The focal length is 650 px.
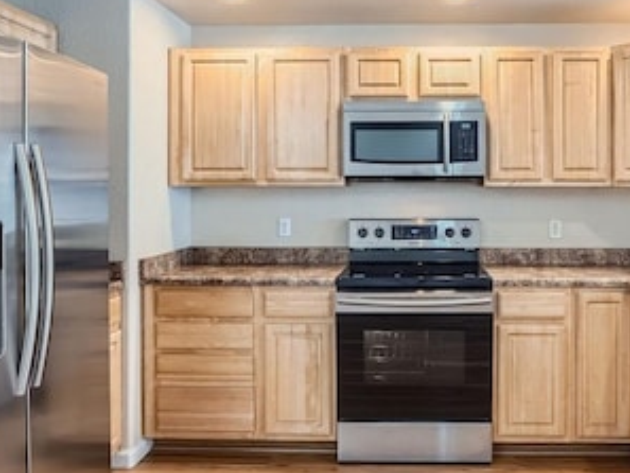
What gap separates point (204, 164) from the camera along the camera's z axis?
3.77 m

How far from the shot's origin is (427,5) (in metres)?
3.40

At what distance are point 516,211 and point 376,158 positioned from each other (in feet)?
3.14

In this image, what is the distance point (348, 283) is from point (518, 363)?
962mm

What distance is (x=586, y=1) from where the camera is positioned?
319 cm

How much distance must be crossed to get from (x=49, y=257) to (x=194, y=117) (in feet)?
6.16

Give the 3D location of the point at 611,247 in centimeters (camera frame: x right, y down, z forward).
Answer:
(179, 7, 375)

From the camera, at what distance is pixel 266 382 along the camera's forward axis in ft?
11.4

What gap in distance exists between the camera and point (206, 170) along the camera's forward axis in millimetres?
3769

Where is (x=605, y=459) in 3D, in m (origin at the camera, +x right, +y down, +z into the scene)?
(1.50, 1.15, 3.27)

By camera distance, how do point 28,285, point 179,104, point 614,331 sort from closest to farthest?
point 28,285, point 614,331, point 179,104

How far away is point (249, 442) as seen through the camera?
3606 millimetres

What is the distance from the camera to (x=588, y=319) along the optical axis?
10.5ft

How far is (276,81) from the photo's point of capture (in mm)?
3669

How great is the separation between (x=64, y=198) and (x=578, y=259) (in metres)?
2.83

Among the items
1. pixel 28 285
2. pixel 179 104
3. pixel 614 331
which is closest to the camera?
pixel 28 285

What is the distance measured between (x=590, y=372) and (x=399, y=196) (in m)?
1.47

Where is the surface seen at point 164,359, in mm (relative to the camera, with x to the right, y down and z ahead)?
(-747, 620, 3560)

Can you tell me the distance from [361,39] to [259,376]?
2.02 meters

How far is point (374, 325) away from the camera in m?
3.31

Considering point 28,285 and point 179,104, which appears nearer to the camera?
point 28,285
